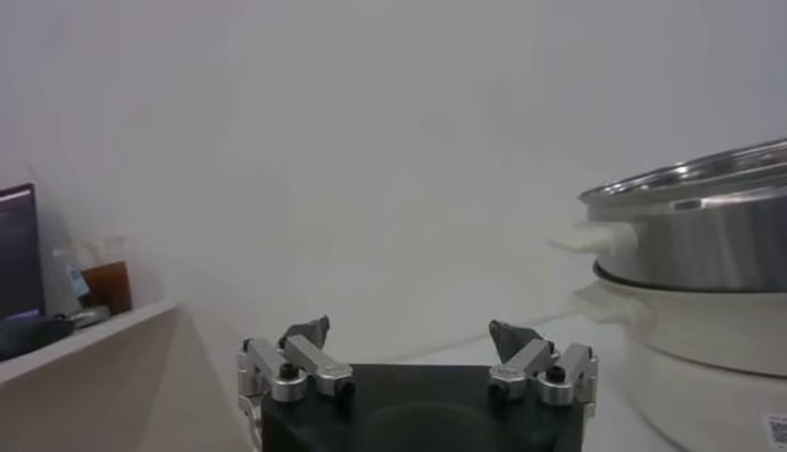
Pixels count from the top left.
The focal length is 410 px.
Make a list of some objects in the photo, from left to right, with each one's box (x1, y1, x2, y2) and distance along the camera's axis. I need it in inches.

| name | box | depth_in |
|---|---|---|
| black computer monitor | [0, 184, 44, 319] | 25.6 |
| brown cup | [81, 260, 132, 316] | 25.2 |
| white electric steamer pot | [552, 140, 787, 452] | 10.7 |

